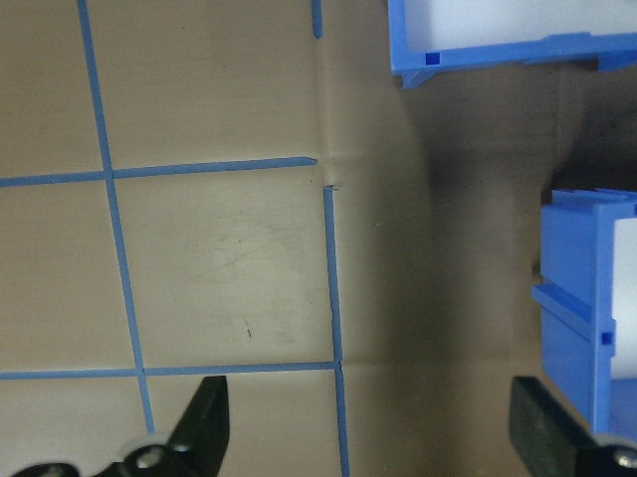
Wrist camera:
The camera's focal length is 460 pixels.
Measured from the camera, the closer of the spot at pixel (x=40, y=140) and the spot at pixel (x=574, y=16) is the spot at pixel (x=574, y=16).
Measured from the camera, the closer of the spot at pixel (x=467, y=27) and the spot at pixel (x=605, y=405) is the spot at pixel (x=605, y=405).
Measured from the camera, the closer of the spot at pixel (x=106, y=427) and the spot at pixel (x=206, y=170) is the spot at pixel (x=206, y=170).
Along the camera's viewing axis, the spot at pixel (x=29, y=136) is 50 centimetres out.
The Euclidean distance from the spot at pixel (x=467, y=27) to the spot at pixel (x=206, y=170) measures 30 centimetres.
